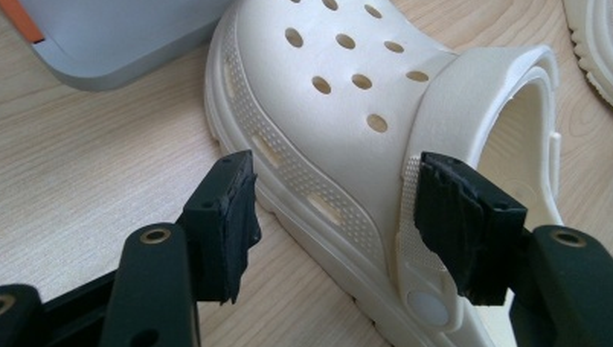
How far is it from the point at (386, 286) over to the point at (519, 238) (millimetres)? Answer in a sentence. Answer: The distance from the point at (386, 286) to the point at (519, 238) is 78 millimetres.
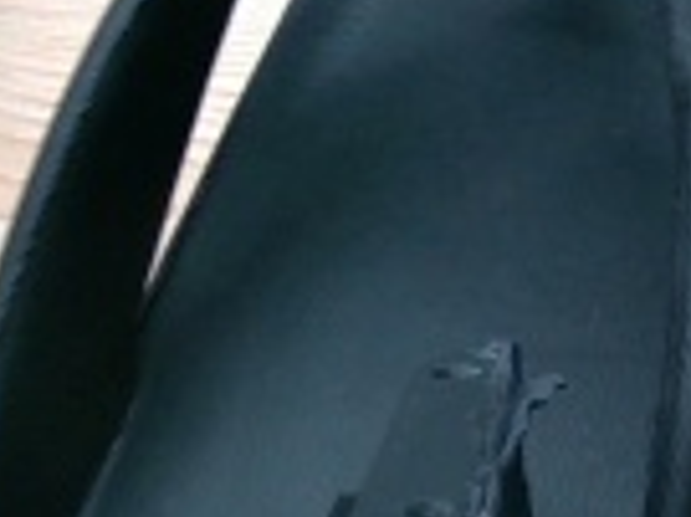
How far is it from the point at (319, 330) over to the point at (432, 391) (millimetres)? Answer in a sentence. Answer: The distance from the point at (319, 330) to the point at (432, 391) is 78 millimetres.
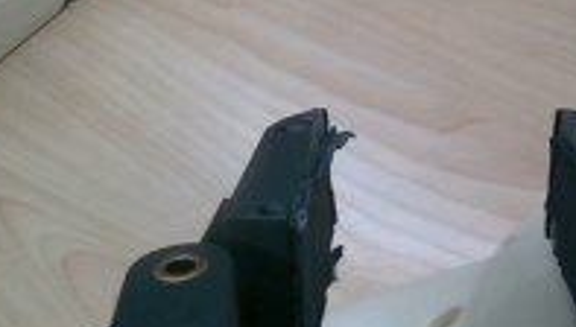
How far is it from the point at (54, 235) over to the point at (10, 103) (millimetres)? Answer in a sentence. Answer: The distance from the point at (54, 235) to the point at (10, 103) is 79 millimetres.
